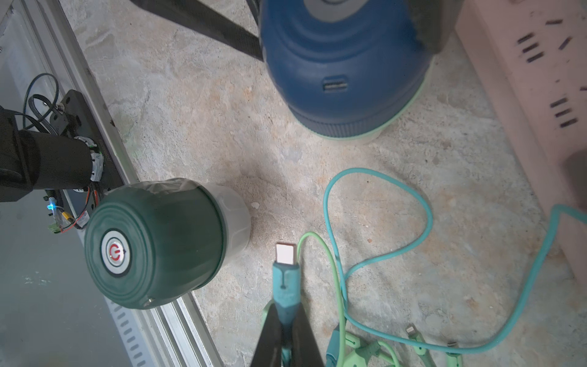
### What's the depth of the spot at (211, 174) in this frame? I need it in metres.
0.241 m

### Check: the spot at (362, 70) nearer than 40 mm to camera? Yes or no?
No

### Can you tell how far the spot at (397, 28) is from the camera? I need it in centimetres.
7.4 cm

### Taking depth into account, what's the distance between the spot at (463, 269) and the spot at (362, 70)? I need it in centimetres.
17.8 cm

